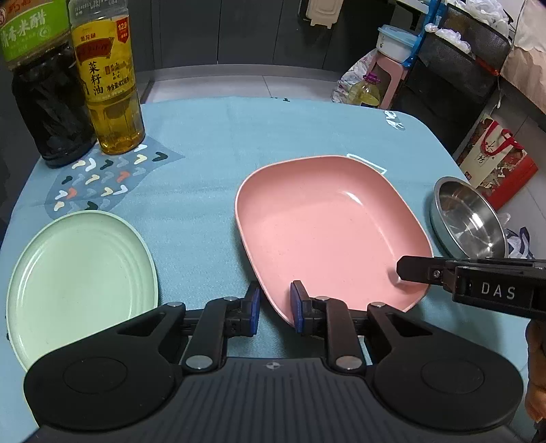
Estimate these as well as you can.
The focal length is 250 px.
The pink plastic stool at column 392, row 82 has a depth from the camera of 36.5 in.
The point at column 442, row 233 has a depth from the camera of 8.2 in.
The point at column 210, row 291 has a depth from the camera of 6.6 in.
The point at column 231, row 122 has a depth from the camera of 10.7 in.
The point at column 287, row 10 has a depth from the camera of 41.1 in.
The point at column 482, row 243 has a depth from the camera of 9.0 in.
